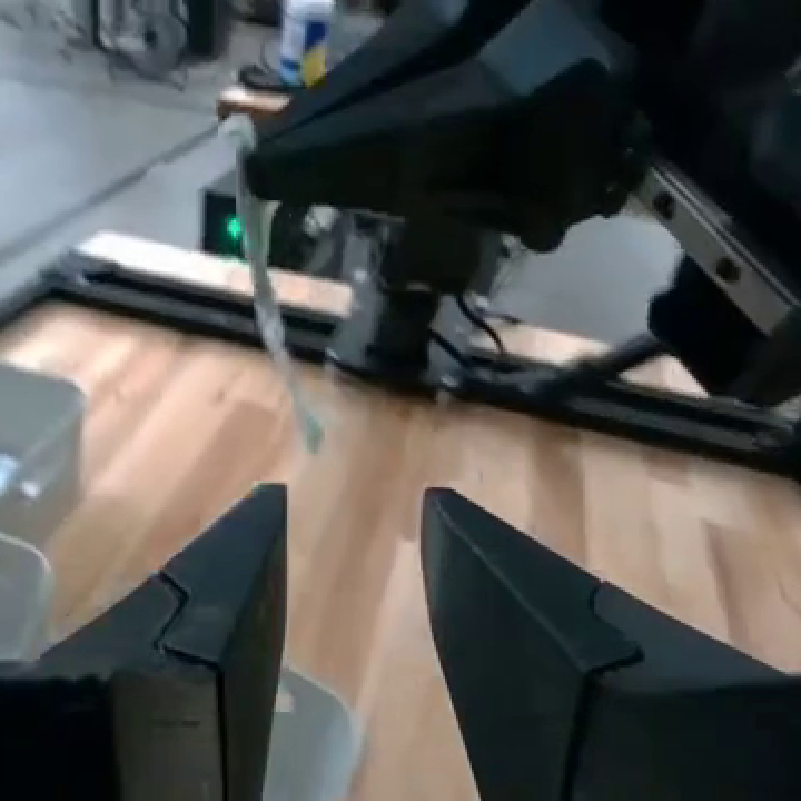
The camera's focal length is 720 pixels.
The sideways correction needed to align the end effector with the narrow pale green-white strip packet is 19 mm to the left.
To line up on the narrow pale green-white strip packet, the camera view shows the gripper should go up.
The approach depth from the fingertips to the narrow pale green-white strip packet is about 80 mm.
